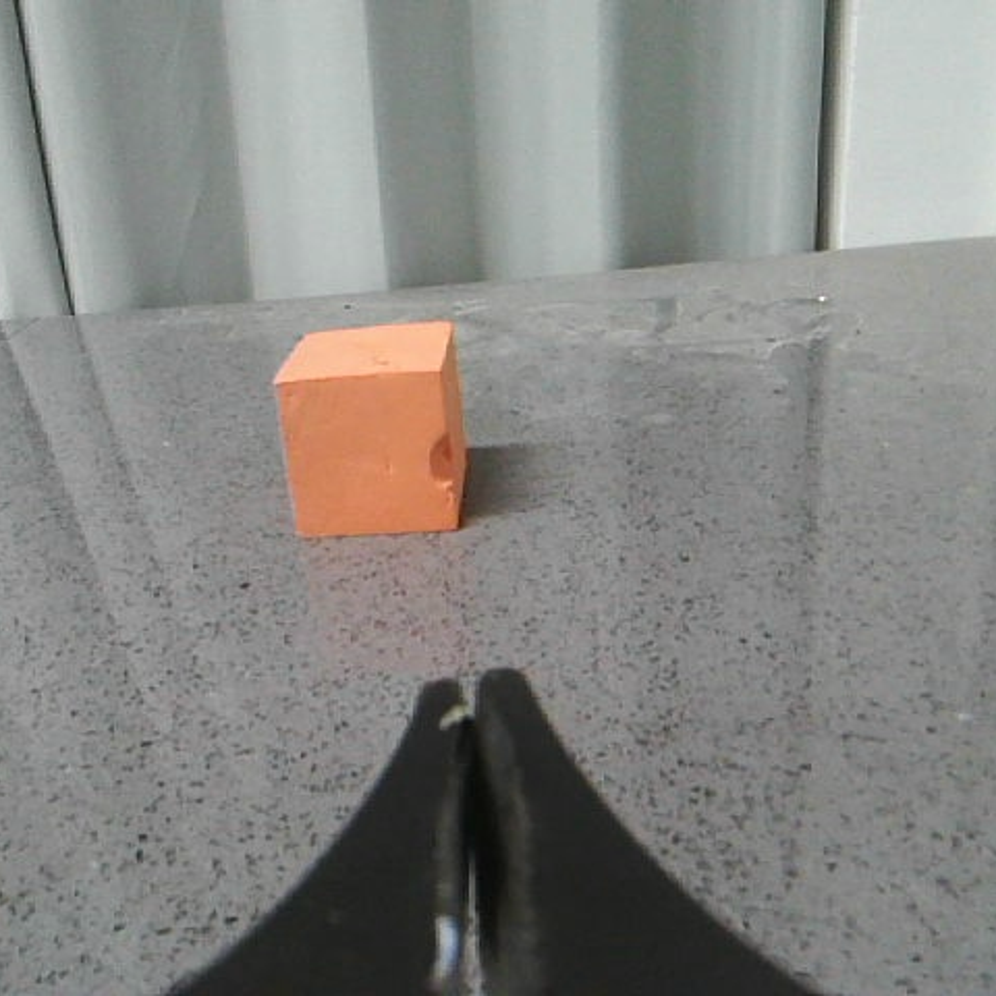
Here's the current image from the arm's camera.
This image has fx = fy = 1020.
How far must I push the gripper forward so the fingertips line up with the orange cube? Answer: 0.242 m
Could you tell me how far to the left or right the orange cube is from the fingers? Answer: Left: 0.040 m
